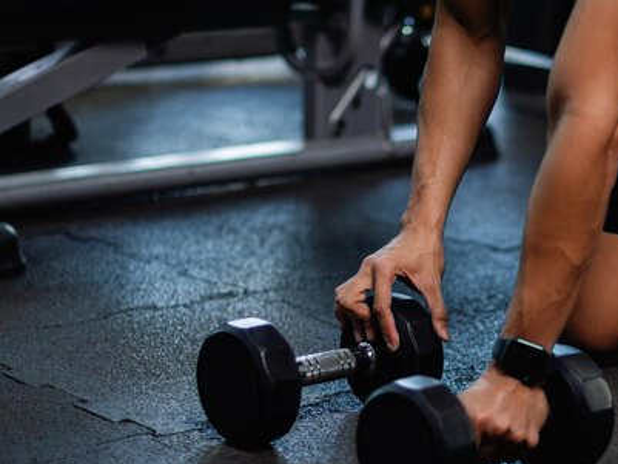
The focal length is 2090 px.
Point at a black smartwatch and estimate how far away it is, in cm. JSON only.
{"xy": [521, 359], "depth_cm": 228.7}
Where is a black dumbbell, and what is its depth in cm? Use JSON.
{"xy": [446, 435], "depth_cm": 216.7}
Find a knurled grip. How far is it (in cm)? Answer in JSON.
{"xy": [335, 364], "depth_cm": 248.6}
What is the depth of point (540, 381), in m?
2.301
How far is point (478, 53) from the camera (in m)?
2.605
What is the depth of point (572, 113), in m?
2.261
